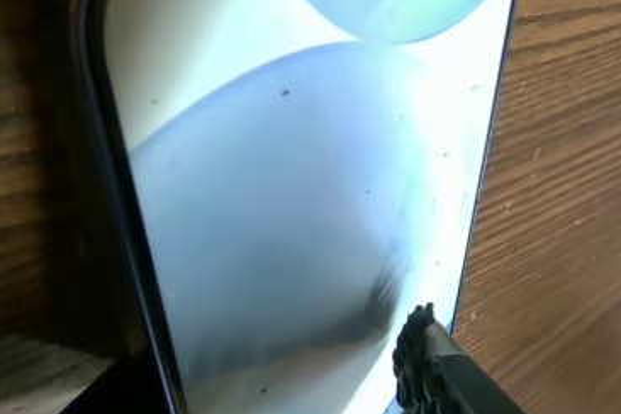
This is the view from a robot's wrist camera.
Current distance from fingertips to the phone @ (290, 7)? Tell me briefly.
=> Measured at the fingertips, my distance to the phone @ (290, 7) is 5.9 cm.
